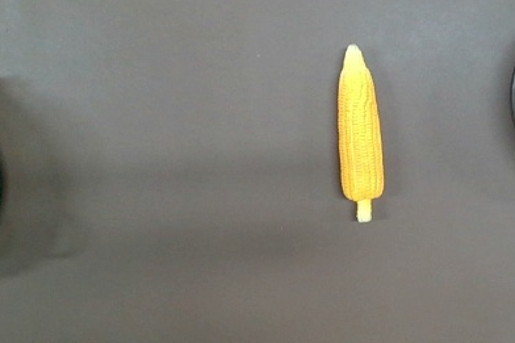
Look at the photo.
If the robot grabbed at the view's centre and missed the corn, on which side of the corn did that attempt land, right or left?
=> Left
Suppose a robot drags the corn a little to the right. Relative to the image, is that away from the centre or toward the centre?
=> Away from the centre
